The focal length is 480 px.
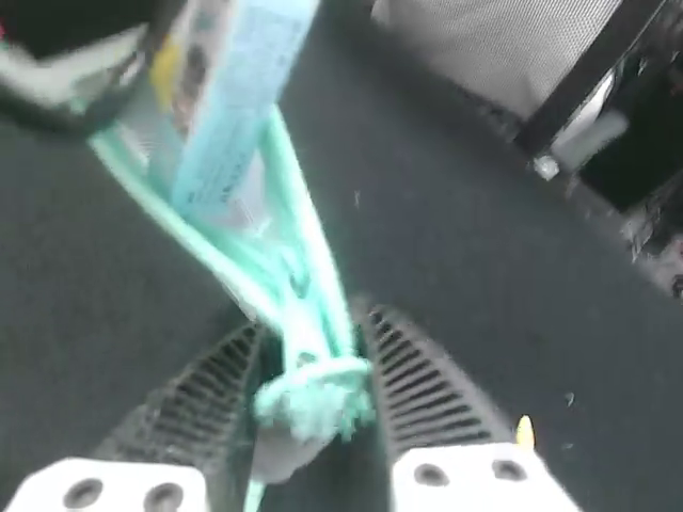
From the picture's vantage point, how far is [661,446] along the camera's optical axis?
340mm

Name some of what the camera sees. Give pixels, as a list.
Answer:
- pouch (240, 96)

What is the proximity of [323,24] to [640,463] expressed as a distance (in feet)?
1.60

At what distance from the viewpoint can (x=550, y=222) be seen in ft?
1.44

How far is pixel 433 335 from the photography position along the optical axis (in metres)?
0.34

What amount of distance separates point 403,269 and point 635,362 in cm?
19.3

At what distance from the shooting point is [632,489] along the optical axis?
31.6 centimetres

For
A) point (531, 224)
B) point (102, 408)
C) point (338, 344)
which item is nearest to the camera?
point (338, 344)

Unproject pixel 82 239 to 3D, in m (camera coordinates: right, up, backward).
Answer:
(-0.166, 0.006, -0.320)

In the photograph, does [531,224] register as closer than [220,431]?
No

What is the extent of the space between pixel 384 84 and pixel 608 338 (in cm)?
31.0

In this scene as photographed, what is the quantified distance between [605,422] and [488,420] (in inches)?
12.23

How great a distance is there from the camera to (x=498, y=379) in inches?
13.24

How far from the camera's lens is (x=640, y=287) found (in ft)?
1.39

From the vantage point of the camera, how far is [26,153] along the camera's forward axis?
34.6cm

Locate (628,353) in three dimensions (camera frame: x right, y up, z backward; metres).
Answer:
(0.228, -0.082, -0.378)

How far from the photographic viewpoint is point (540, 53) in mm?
556

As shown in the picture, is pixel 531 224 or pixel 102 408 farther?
pixel 531 224
